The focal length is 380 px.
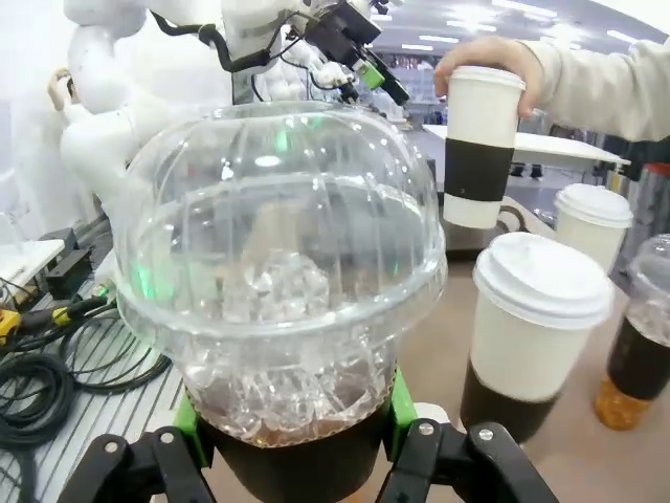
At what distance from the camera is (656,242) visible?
0.220 m

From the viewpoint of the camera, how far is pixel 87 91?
22.10 inches

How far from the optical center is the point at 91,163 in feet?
1.797

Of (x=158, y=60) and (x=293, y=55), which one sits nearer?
(x=158, y=60)

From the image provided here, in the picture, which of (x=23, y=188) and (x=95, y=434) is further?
(x=23, y=188)

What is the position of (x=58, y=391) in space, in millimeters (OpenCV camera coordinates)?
(-451, 213, 472)

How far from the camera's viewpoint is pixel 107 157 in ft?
1.841

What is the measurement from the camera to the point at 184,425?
9.6cm

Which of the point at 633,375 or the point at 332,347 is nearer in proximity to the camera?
the point at 332,347

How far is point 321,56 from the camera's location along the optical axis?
7.564 feet

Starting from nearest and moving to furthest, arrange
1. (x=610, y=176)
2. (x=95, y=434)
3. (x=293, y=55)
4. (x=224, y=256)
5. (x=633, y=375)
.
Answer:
(x=224, y=256), (x=633, y=375), (x=95, y=434), (x=293, y=55), (x=610, y=176)

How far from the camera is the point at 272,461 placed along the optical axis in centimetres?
9.3

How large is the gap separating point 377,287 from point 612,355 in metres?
0.310

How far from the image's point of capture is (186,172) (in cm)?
7.2

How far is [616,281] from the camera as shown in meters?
2.093

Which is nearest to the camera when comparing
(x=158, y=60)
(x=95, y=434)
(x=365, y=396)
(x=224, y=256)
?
(x=224, y=256)

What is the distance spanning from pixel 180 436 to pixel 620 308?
55.9cm

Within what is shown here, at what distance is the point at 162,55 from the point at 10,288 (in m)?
1.819

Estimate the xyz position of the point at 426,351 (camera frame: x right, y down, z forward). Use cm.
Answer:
(9.7, 9.7, 38.7)

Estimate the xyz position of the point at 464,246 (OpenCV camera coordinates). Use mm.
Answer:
(211, -22, 597)

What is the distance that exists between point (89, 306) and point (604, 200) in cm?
77.9

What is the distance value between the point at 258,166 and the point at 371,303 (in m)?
0.035

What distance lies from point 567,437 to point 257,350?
1.067 ft
